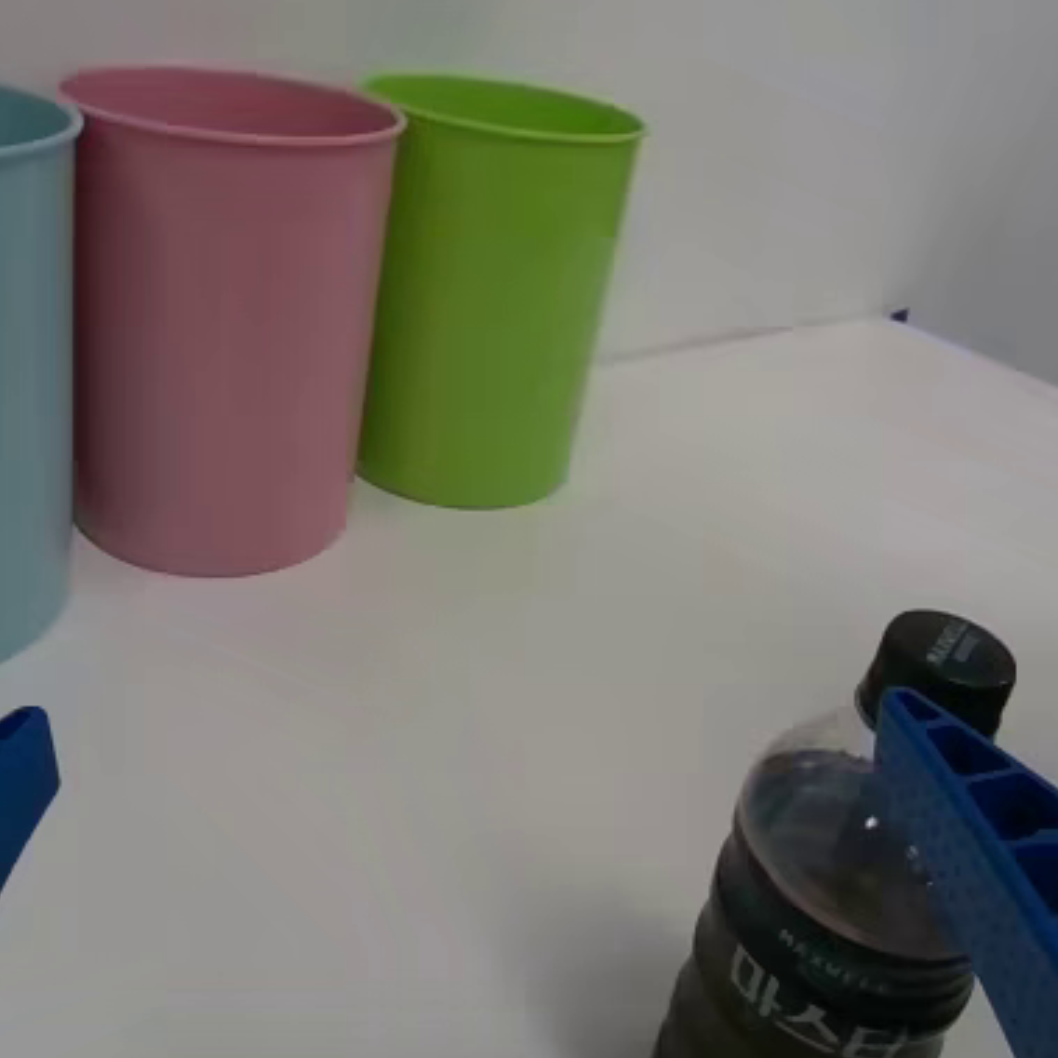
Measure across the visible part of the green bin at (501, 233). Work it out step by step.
True size ≈ 26.3 cm
Edge pixels: (458, 507), (509, 85)
Size in the image = √((509 - 458)² + (507 - 85)²) = 425 px
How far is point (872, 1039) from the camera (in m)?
0.263
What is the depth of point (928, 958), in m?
0.251
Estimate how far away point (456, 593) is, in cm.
56.7
